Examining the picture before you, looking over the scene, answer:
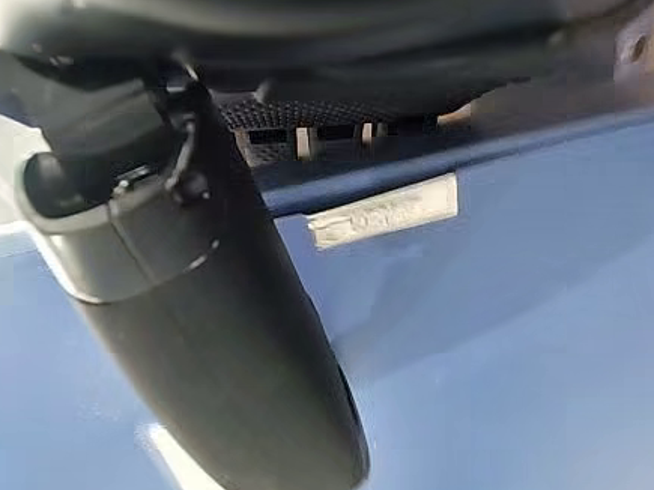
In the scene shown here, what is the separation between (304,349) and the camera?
0.251ft

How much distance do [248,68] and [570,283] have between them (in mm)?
106

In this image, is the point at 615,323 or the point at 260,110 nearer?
the point at 260,110

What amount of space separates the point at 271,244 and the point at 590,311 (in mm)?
101

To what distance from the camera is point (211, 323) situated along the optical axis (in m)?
0.065

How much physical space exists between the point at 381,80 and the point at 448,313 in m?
0.084

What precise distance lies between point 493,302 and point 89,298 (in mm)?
103

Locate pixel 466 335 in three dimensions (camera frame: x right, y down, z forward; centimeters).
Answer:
(3.8, 2.5, 13.2)

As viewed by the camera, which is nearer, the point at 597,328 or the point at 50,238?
the point at 50,238

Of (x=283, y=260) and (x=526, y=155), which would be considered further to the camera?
(x=526, y=155)

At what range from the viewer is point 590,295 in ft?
0.420

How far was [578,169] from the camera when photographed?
114 mm

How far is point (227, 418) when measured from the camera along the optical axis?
0.073m

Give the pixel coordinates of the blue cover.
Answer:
(548, 352)

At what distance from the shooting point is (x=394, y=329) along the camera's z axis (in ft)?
0.424

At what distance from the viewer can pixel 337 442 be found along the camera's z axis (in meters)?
0.087

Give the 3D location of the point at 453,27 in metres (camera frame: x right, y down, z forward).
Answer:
(0.013, -0.023, 0.051)

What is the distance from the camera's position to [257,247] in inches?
2.62
